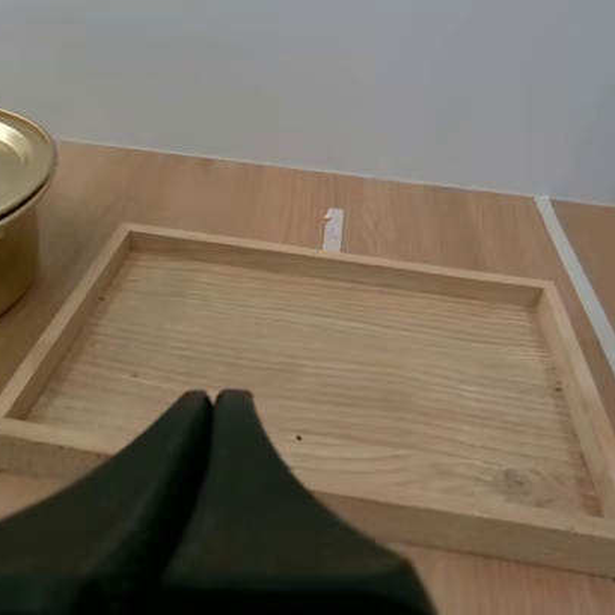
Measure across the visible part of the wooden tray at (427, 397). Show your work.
True size ≈ 25.9 cm
Edges: (36, 344), (614, 434)
Size in pixels = √((614 - 36)² + (434 - 344)²) = 585 px
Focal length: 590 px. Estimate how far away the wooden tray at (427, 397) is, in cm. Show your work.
Depth = focal length × true size / size in pixels = 590 × 25.9 / 585 = 26.1 cm
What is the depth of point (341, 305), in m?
0.329
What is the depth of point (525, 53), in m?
0.409
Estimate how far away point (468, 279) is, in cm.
33.4
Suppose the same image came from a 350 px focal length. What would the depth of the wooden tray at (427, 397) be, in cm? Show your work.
Depth = focal length × true size / size in pixels = 350 × 25.9 / 585 = 15.5 cm
